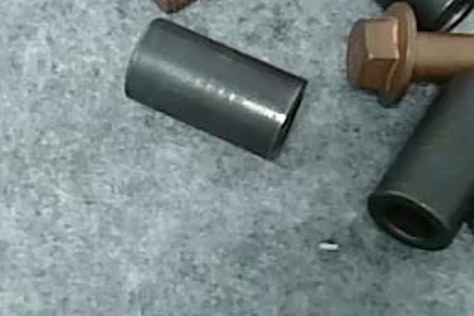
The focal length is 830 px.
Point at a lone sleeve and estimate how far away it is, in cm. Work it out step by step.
Position in the image: (215, 89)
Edge pixels: (132, 52), (292, 122)
Span in the image = √((292 - 132)² + (122 - 52)²) = 175 px
Actual span ≈ 3.5 cm
Distance = focal length · actual span / span in the image = 830 · 3.5 / 175 = 16.6 cm
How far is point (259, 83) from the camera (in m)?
0.163
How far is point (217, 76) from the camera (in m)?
0.164
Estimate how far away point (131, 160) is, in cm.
17.6
